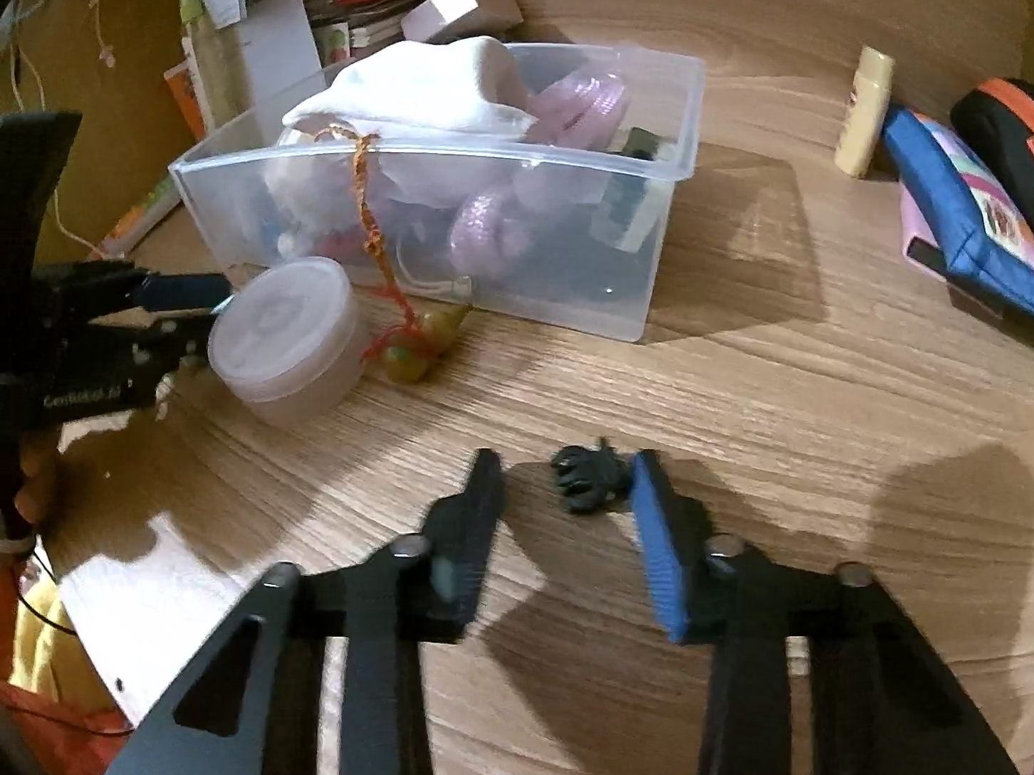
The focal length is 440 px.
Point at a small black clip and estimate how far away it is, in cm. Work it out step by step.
Position in the image: (591, 469)
Opposite edges: (585, 446), (602, 510)
Span in the image = sqrt((602 - 585)^2 + (510 - 446)^2) = 66 px
Physical span: about 1.9 cm
Depth = focal length * physical span / span in the image = 440 * 1.9 / 66 = 12.7 cm
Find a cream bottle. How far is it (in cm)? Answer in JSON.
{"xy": [865, 109], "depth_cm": 21.4}
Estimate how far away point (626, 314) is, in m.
0.152
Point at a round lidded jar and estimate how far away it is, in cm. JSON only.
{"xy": [285, 337], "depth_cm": 13.1}
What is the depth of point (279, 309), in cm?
13.9
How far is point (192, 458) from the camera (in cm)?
13.0
